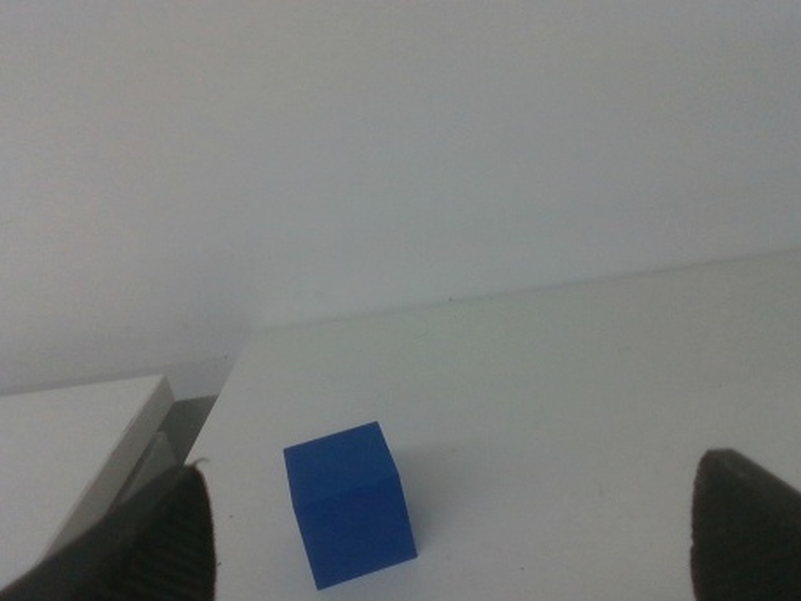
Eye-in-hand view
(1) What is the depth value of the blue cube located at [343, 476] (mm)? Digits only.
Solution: 367
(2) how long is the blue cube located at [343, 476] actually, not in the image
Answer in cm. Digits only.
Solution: 6.8
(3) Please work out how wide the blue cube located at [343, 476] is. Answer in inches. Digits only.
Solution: 1.9
